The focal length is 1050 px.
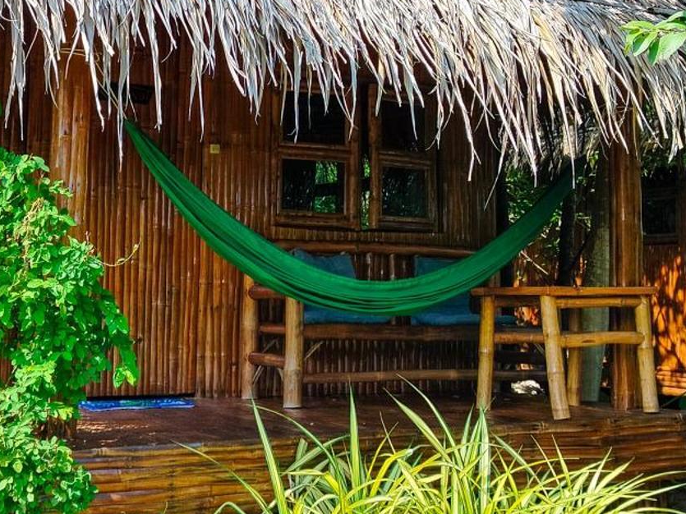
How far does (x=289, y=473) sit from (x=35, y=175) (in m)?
1.22

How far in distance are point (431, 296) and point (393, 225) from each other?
1.32 m

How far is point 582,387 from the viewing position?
16.8 ft

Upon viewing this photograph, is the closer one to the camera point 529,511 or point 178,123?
point 529,511

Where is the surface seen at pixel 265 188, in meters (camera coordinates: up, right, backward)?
(0.32, -0.36, -4.85)

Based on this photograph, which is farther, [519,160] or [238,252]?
[519,160]

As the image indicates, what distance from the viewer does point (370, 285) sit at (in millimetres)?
3767

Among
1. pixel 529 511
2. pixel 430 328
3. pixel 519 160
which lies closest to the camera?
pixel 529 511

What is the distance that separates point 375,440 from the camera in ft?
13.2

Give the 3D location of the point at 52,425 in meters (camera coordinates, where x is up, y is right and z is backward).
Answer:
(-0.52, -0.90, -3.28)

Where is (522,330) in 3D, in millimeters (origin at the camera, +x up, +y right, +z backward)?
(-311, 778, -4692)

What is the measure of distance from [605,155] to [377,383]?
1550 millimetres

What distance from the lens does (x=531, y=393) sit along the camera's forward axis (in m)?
7.06

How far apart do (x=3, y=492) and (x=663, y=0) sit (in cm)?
345

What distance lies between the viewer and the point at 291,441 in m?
3.72

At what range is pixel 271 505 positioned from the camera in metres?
3.53

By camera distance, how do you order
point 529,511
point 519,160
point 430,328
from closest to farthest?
point 529,511, point 519,160, point 430,328

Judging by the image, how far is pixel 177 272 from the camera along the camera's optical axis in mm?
4649

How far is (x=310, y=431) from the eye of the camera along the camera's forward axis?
3793 millimetres

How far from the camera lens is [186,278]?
467cm

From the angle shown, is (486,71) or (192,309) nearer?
(486,71)

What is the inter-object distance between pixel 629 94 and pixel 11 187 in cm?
233

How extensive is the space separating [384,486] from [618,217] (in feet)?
6.48
